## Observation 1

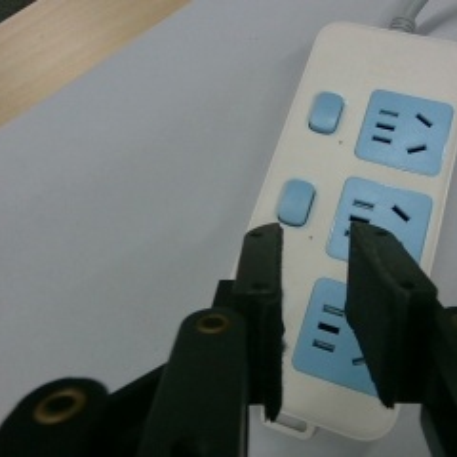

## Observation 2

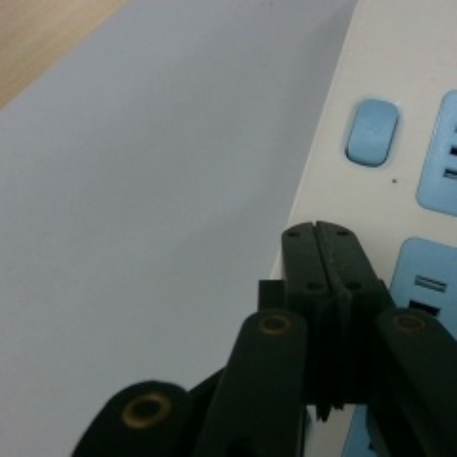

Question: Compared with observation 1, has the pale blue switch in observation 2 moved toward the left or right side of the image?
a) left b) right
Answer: b) right

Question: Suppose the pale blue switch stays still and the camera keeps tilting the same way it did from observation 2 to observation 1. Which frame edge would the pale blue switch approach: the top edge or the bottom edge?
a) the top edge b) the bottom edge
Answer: b) the bottom edge

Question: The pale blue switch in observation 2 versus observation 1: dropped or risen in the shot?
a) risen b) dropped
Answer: a) risen

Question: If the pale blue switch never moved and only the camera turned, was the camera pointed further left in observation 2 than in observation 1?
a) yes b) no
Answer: a) yes

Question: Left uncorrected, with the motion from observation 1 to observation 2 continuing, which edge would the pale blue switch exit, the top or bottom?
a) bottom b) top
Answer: b) top

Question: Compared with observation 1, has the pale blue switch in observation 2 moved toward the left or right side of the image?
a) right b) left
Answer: a) right

